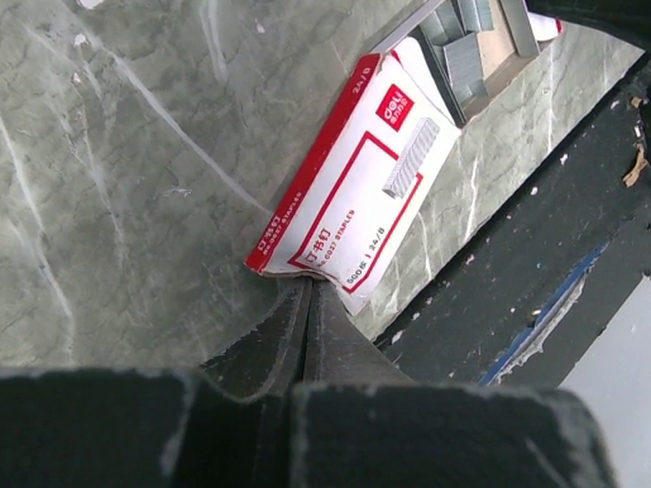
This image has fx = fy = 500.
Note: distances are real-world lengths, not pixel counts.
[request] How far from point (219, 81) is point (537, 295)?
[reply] approximately 17 cm
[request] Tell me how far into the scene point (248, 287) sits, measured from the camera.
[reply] approximately 14 cm
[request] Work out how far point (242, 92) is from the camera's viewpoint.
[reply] approximately 12 cm
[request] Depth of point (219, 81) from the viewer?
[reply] approximately 12 cm
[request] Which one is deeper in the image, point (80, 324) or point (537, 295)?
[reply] point (537, 295)
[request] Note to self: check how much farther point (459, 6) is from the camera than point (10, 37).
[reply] approximately 5 cm
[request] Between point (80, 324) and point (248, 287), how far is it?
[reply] approximately 4 cm
